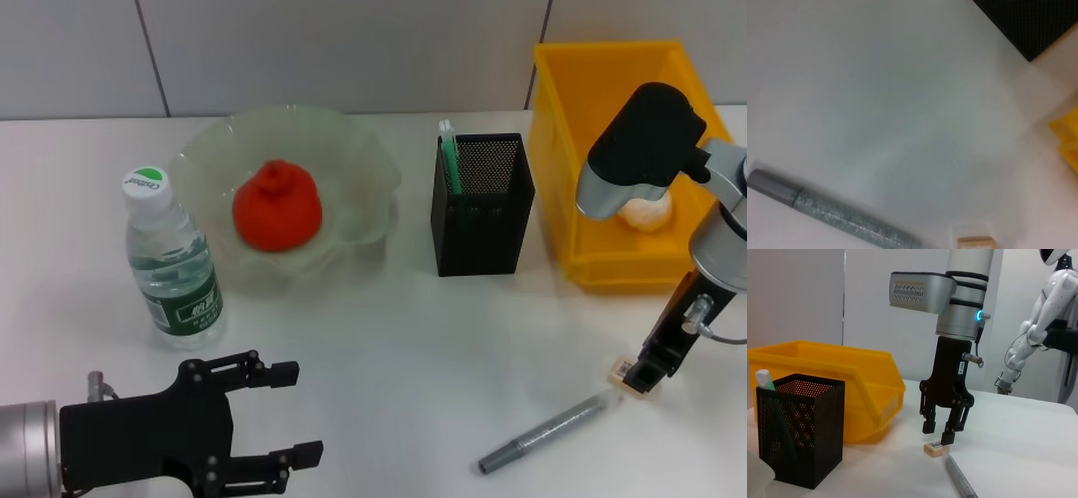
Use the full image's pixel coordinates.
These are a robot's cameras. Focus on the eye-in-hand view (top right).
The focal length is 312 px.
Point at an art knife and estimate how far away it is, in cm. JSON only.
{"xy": [840, 218], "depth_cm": 18.9}
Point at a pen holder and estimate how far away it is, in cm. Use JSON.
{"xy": [1037, 20], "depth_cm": 17.8}
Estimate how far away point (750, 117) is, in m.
0.205
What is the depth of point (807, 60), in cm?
21.0
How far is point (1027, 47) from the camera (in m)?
0.204
